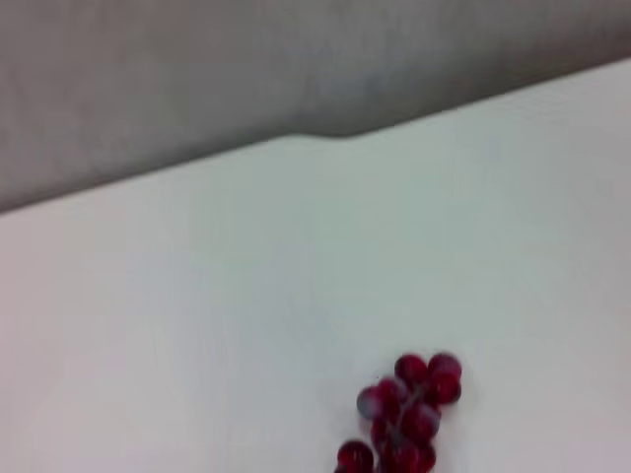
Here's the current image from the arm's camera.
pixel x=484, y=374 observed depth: 35.7 centimetres
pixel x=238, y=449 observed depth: 35.1 centimetres
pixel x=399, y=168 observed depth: 46.4 centimetres
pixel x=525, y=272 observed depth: 39.6 centimetres
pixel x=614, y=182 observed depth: 43.9 centimetres
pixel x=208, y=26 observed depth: 42.0 centimetres
